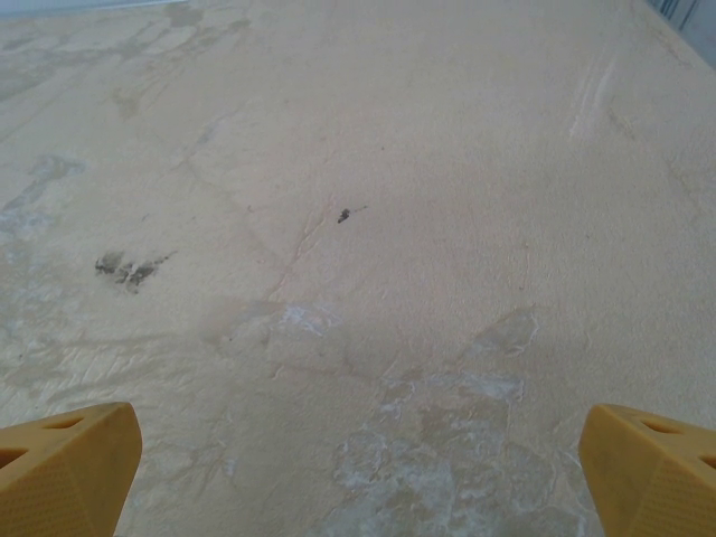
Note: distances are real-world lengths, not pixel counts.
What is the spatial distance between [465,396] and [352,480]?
0.153 ft

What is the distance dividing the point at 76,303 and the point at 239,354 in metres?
0.078

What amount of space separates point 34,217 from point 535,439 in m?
0.243

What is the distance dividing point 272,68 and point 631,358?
0.836 ft

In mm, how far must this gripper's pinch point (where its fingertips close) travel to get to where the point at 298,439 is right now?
61

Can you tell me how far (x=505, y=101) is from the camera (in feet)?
0.811

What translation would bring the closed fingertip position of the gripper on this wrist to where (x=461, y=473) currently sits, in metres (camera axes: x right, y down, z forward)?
(0.032, 0.031, 0.043)

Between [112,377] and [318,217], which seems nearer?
[112,377]

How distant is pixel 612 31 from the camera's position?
0.283 meters

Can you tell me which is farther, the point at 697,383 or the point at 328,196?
the point at 328,196

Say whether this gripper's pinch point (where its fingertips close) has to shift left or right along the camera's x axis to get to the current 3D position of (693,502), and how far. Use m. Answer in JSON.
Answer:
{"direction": "right", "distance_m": 0.049}

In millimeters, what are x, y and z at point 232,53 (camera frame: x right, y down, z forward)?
(-84, -145, 298)

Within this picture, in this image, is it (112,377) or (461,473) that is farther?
(112,377)

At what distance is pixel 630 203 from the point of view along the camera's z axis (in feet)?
0.647

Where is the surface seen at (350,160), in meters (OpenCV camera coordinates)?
(-0.002, -0.054, 0.226)

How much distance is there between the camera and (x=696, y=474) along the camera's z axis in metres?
0.064

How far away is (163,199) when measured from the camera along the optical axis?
218mm

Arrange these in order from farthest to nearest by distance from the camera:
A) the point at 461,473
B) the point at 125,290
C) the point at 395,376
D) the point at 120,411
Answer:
1. the point at 125,290
2. the point at 395,376
3. the point at 461,473
4. the point at 120,411

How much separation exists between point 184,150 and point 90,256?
0.251ft

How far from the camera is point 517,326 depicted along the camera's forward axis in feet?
0.542

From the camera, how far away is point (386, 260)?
18.7 cm

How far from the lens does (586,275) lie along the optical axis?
0.176 meters

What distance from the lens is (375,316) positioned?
172 millimetres

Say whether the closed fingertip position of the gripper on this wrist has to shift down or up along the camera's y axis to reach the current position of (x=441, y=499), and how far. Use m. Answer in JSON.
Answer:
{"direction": "down", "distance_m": 0.037}

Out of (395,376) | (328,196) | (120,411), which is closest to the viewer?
(120,411)

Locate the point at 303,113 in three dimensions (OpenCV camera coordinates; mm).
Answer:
(-30, -87, 252)

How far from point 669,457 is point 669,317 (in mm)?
117
